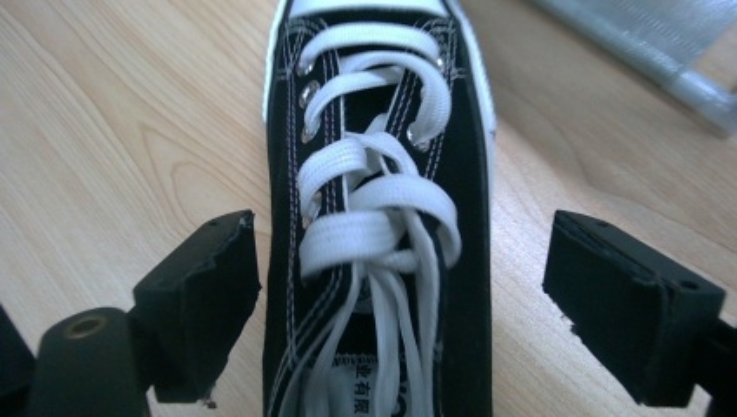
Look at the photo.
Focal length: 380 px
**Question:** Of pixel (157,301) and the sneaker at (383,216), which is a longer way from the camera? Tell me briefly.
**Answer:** Looks like the sneaker at (383,216).

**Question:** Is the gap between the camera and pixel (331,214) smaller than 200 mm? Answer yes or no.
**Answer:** yes

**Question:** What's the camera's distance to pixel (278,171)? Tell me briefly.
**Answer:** Somewhere near 115 mm.

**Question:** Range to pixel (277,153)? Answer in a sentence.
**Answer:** Its depth is about 120 mm.

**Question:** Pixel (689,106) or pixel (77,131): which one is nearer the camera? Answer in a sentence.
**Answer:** That's pixel (689,106).

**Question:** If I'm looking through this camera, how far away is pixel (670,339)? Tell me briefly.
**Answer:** Close to 61 mm.

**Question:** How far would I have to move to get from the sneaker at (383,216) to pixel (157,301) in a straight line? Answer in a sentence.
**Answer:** It's about 51 mm.

